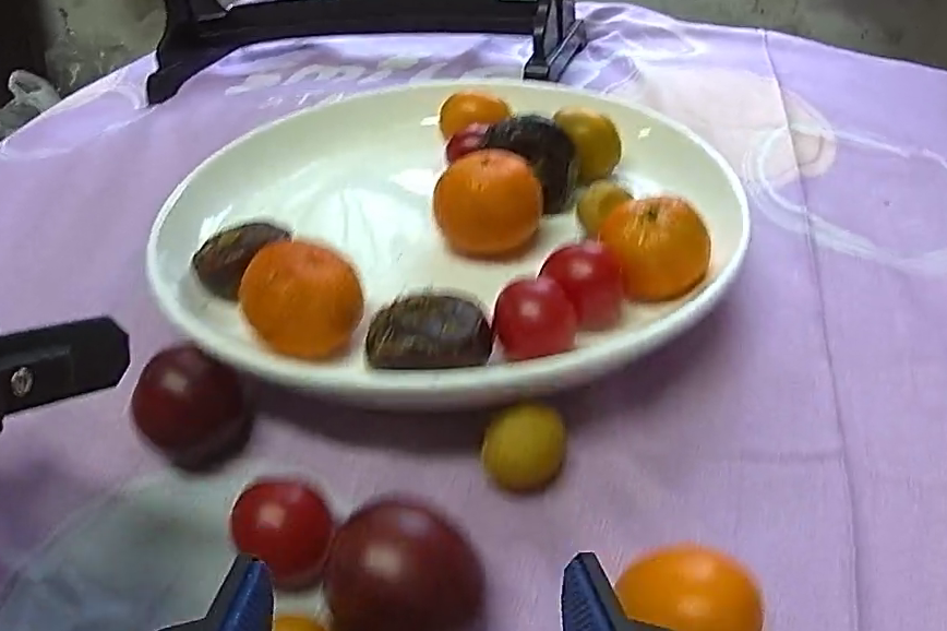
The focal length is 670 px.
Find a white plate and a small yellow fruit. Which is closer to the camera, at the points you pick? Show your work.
White plate: at (330, 180), depth ≈ 34.0 cm
Small yellow fruit: at (523, 444), depth ≈ 19.1 cm
Comparison: 19.1 < 34.0
Answer: small yellow fruit
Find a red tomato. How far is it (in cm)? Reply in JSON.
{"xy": [283, 530], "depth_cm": 17.4}
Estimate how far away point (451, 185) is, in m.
0.264
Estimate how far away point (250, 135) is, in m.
0.334
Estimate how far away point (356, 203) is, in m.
0.322
